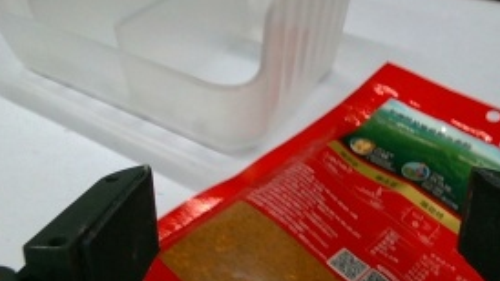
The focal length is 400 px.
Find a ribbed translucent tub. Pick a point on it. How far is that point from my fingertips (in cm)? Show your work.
Where the fingertips would meet: pixel (304, 196), depth ~ 11.2 cm
Ribbed translucent tub: pixel (194, 37), depth ~ 27.1 cm
Forward = object depth - fingertip depth = 27.1 - 11.2 = 15.9 cm
Right of the fingertips ~ -6.3 cm
Down from the fingertips ~ -9.9 cm
Total distance = sqrt(forward**2 + right**2 + down**2) = sqrt(15.9**2 + (-6.3)**2 + (-9.9)**2) = 19.8 cm
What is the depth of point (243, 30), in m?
0.32
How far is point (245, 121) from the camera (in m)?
0.21
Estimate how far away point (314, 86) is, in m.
0.28
